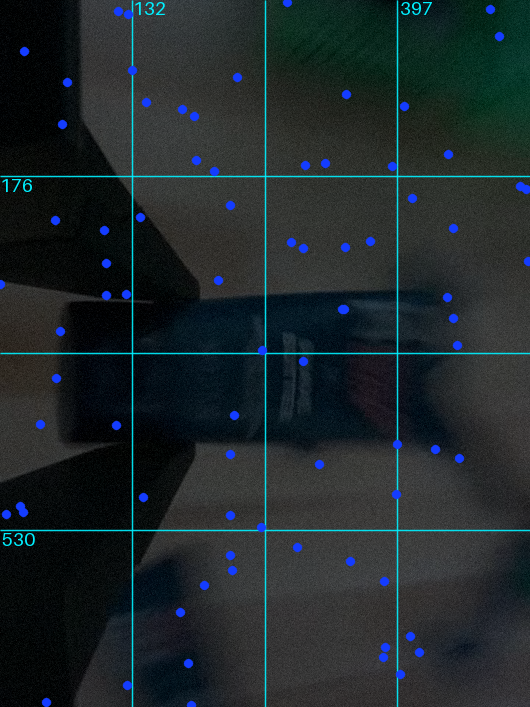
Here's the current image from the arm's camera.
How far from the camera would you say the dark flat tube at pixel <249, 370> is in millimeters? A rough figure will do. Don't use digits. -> ninety-three millimetres
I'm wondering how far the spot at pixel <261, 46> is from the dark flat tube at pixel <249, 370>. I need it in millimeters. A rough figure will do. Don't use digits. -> one hundred ninety-four millimetres
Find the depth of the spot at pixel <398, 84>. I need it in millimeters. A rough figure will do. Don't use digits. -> two hundred twenty millimetres
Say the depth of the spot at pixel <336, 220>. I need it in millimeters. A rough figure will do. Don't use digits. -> two hundred thirty-three millimetres
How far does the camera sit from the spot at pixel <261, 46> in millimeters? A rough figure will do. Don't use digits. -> two hundred seventeen millimetres
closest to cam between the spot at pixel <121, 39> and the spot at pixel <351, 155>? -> the spot at pixel <121, 39>
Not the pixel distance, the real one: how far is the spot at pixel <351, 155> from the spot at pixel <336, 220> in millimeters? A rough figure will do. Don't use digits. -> thirty-five millimetres
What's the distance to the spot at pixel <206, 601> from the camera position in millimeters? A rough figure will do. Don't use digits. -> two hundred twenty millimetres
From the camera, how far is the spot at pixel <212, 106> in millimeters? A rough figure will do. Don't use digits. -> two hundred eleven millimetres
